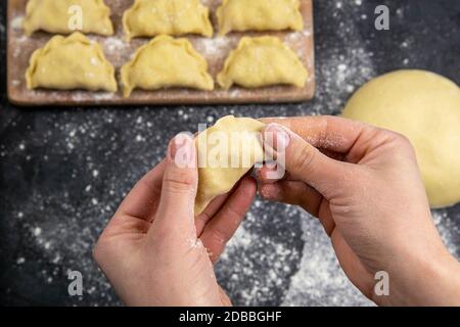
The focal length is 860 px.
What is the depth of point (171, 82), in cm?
69.5
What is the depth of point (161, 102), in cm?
70.8
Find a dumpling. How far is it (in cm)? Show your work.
Pixel: (226, 156)
Edges: (194, 212), (248, 119)
Size in the image = √((248 - 194)² + (212 - 119)²) = 108 px
Physical size ≈ 6.8 cm
Distance from the camera = focal length · physical size / size in the image = 860 · 6.8 / 108 = 54.1 cm
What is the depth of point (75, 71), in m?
0.693
